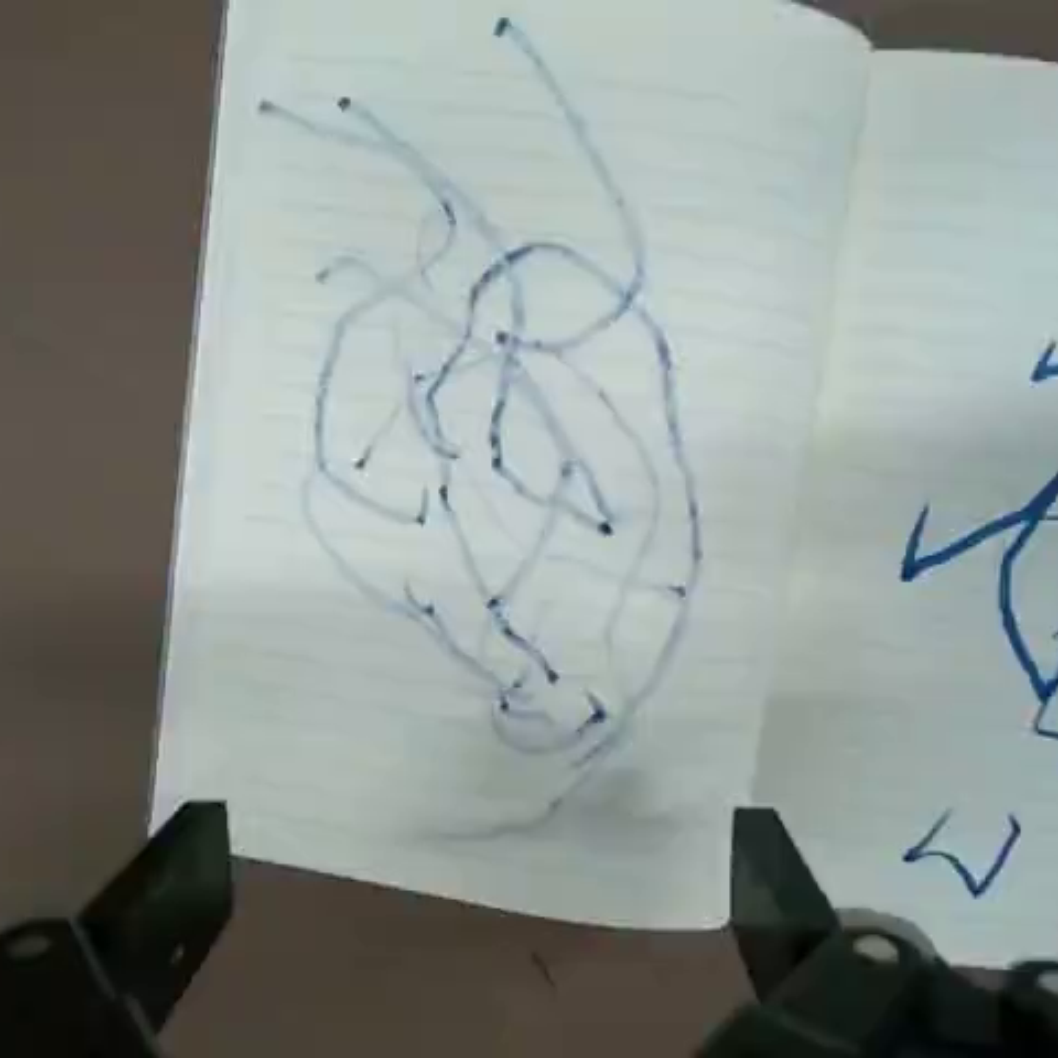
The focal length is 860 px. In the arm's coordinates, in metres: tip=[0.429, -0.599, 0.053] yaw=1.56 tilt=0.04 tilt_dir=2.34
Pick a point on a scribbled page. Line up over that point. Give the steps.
Scribbled page: pixel (999, 765)
Spot straight below the gripper: (493, 738)
Offset right in the image ≈ 0.117 m
Offset up in the image ≈ -0.007 m
Image right, in the arm's axes = (cos(yaw), sin(yaw)) = (cos(1.56), sin(1.56)) = (0.011, 1.000)
Image up, in the arm's axes = (-sin(yaw), cos(yaw)) = (-1.000, 0.011)
Move = offset right × image right + offset up × image up = 0.117 × (0.011, 1.000) + (-0.007) × (-1.000, 0.011) = (0.008, 0.117) m
New position = tip + move = (0.429, -0.599) + (0.008, 0.117) = (0.437, -0.482) m
Distance to move = √(0.008² + 0.117²) = 0.117 m
Already lined up (within 0.02 m)? 0.117 ≥ 0.02, so no
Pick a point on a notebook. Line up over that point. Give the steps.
Notebook: pixel (710, 391)
Spot straight below the gripper: (493, 738)
Offset right in the image ≈ 0.048 m
Offset up in the image ≈ 0.080 m
Image right, in the arm's axes = (cos(yaw), sin(yaw)) = (cos(1.56), sin(1.56)) = (0.011, 1.000)
Image up, in the arm's axes = (-sin(yaw), cos(yaw)) = (-1.000, 0.011)
Move = offset right × image right + offset up × image up = 0.048 × (0.011, 1.000) + 0.080 × (-1.000, 0.011) = (-0.079, 0.049) m
New position = tip + move = (0.429, -0.599) + (-0.079, 0.049) = (0.350, -0.550) m
Distance to move = √((-0.079)² + 0.049²) = 0.093 m
Already lined up (within 0.02 m)? 0.093 ≥ 0.02, so no
